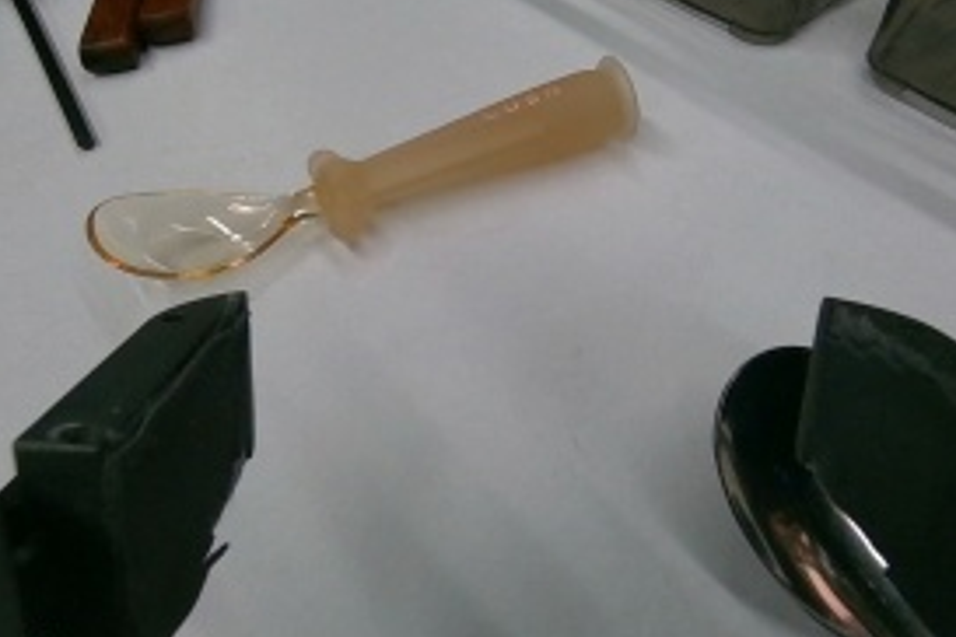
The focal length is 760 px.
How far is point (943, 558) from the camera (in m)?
0.07
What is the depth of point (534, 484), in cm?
13.8
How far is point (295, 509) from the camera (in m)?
0.14
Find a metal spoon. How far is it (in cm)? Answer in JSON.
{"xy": [814, 551], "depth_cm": 11.1}
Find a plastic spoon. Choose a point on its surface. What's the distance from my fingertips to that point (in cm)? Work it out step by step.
Where the fingertips would meet: at (511, 325), depth ≈ 11.2 cm
Plastic spoon: at (180, 236), depth ≈ 18.5 cm
Ahead = object depth - fingertip depth = 18.5 - 11.2 = 7.3 cm
Right of the fingertips ≈ -7.4 cm
Down from the fingertips ≈ -1.7 cm
Straight-line distance = sqrt(ahead^2 + right^2 + down^2) = sqrt(7.3^2 + (-7.4)^2 + (-1.7)^2) = 10.5 cm
